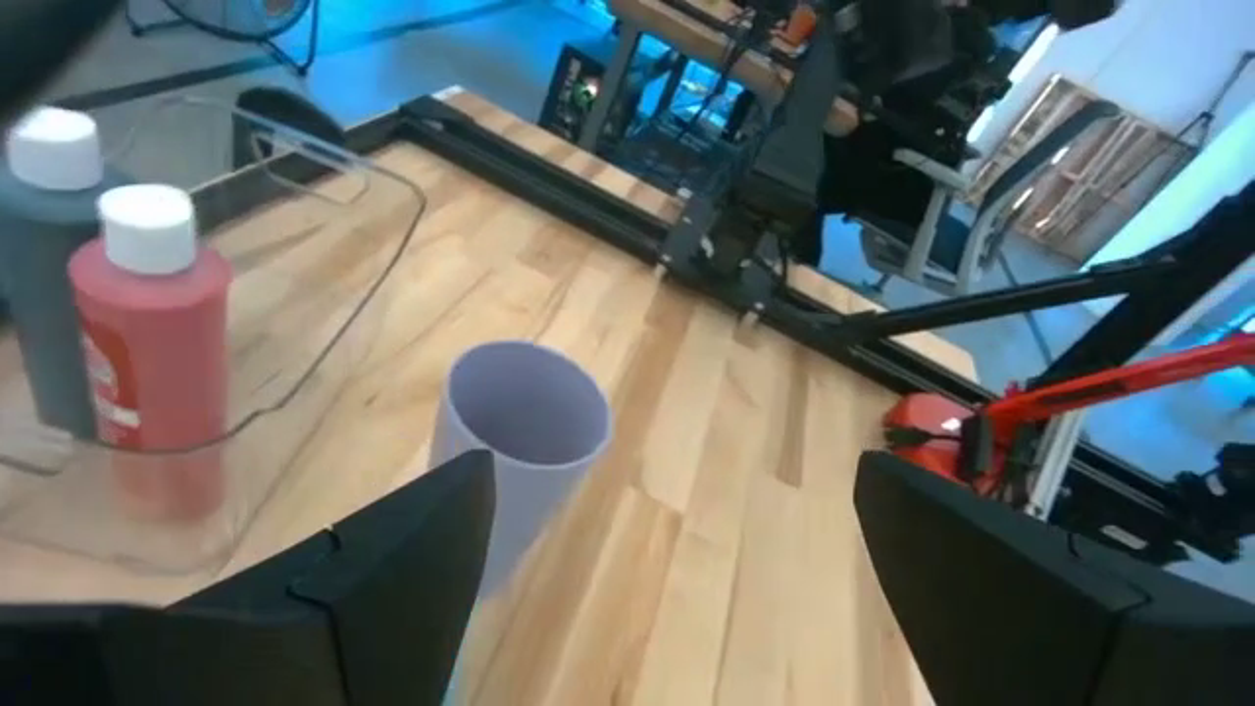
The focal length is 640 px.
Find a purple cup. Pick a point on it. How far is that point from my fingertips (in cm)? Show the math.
Where the fingertips would meet: at (690, 470), depth ≈ 11.0 cm
Purple cup: at (524, 408), depth ≈ 32.4 cm
Ahead = object depth - fingertip depth = 32.4 - 11.0 = 21.4 cm
Right of the fingertips ≈ -6.5 cm
Down from the fingertips ≈ 0.6 cm
Total distance = sqrt(ahead^2 + right^2 + down^2) = sqrt(21.4^2 + (-6.5)^2 + 0.6^2) = 22.4 cm
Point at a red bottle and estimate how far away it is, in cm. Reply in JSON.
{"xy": [150, 281], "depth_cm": 22.7}
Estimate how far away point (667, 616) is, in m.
0.38
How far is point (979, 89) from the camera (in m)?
1.56
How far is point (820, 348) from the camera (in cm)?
67.3
